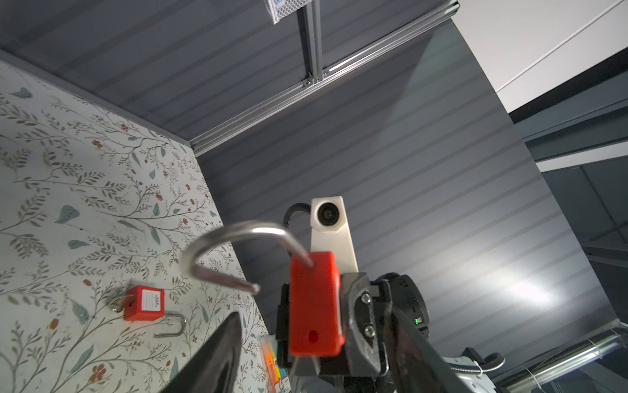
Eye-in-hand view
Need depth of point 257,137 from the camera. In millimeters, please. ~735 mm.
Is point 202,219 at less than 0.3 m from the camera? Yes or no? No.
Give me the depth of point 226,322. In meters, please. ~0.083 m.
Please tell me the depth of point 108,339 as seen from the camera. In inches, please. ~10.6 in.
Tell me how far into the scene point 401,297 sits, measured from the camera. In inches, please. ~10.4 in.
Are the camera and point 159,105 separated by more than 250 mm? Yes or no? Yes.
